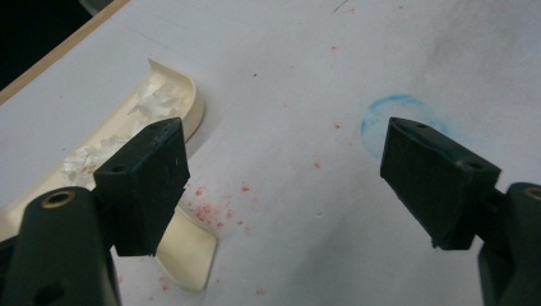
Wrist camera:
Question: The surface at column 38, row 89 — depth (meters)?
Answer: 0.321 m

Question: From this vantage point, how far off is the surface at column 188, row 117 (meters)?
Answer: 0.195 m

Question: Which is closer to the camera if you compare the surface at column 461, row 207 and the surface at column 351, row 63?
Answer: the surface at column 461, row 207

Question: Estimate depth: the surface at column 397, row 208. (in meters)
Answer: 0.139 m

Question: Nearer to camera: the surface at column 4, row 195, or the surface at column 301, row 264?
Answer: the surface at column 301, row 264

